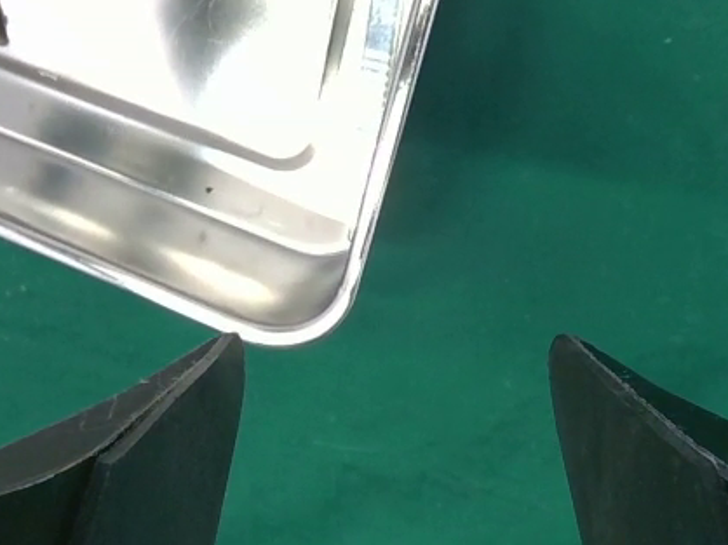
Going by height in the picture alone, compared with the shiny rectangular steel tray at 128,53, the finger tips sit lower.
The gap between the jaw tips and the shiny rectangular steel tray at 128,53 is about 13.9 centimetres.
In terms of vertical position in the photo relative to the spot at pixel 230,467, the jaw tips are further up.
